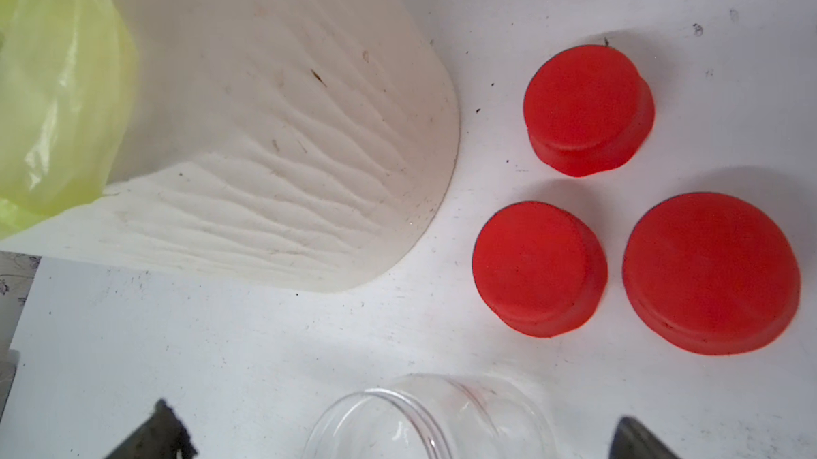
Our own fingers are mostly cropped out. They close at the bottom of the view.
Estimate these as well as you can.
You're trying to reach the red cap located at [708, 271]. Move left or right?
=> Right.
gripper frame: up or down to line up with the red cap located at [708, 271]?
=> Down.
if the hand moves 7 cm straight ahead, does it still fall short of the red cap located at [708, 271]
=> Yes.
